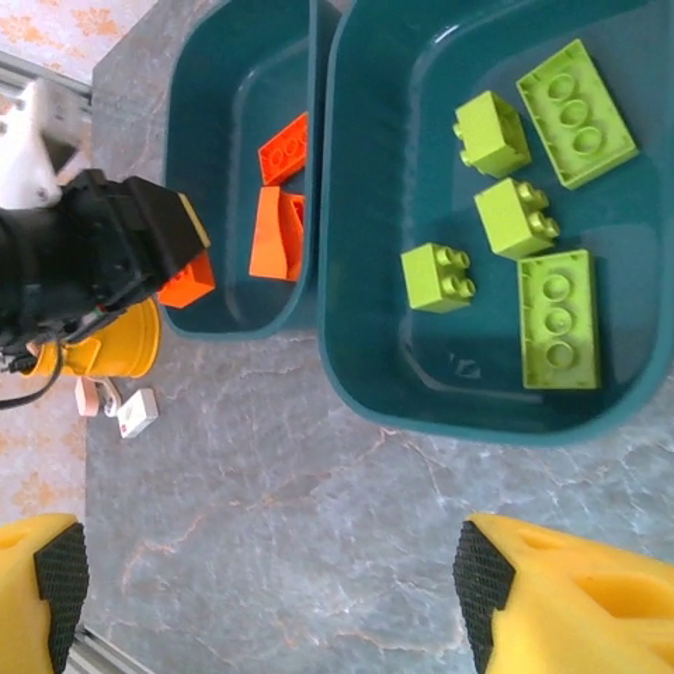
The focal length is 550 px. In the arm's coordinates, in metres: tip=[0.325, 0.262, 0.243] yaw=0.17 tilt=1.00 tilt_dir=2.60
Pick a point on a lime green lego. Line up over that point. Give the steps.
Lime green lego: at (586, 136)
Spot straight below the gripper: (661, 455)
Gap right in the image ≈ -0.014 m
Gap up in the image ≈ 0.148 m
Image right, in the arm's axes = (cos(yaw), sin(yaw)) = (cos(0.17), sin(0.17)) = (0.986, 0.169)
Image up, in the arm's axes = (-sin(yaw), cos(yaw)) = (-0.169, 0.986)
Move = gap right · image right + gap up · image up = -0.014 · (0.986, 0.169) + 0.148 · (-0.169, 0.986) = (-0.039, 0.144) m
Target = tip + move = (0.325, 0.262) + (-0.039, 0.144) = (0.286, 0.406) m
Distance to move = √((-0.039)² + 0.144²) = 0.149 m
Lined up before moving (within 0.02 m)? 0.149 ≥ 0.02, so no
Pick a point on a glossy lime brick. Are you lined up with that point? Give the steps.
Glossy lime brick: at (438, 287)
Spot straight below the gripper: (661, 455)
Gap right in the image ≈ -0.082 m
Gap up in the image ≈ 0.083 m
Image right, in the arm's axes = (cos(yaw), sin(yaw)) = (cos(0.17), sin(0.17)) = (0.986, 0.169)
Image up, in the arm's axes = (-sin(yaw), cos(yaw)) = (-0.169, 0.986)
Move = gap right · image right + gap up · image up = -0.082 · (0.986, 0.169) + 0.083 · (-0.169, 0.986) = (-0.095, 0.068) m
Target = tip + move = (0.325, 0.262) + (-0.095, 0.068) = (0.230, 0.330) m
Distance to move = √((-0.095)² + 0.068²) = 0.117 m
Lined up (within 0.02 m)? 0.117 ≥ 0.02, so no
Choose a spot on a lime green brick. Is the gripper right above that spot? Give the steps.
Lime green brick: at (489, 129)
Spot straight below the gripper: (661, 455)
Gap right in the image ≈ -0.049 m
Gap up in the image ≈ 0.157 m
Image right, in the arm's axes = (cos(yaw), sin(yaw)) = (cos(0.17), sin(0.17)) = (0.986, 0.169)
Image up, in the arm's axes = (-sin(yaw), cos(yaw)) = (-0.169, 0.986)
Move = gap right · image right + gap up · image up = -0.049 · (0.986, 0.169) + 0.157 · (-0.169, 0.986) = (-0.075, 0.147) m
Target = tip + move = (0.325, 0.262) + (-0.075, 0.147) = (0.250, 0.409) m
Distance to move = √((-0.075)² + 0.147²) = 0.165 m
Lined up (within 0.02 m)? 0.165 ≥ 0.02, so no
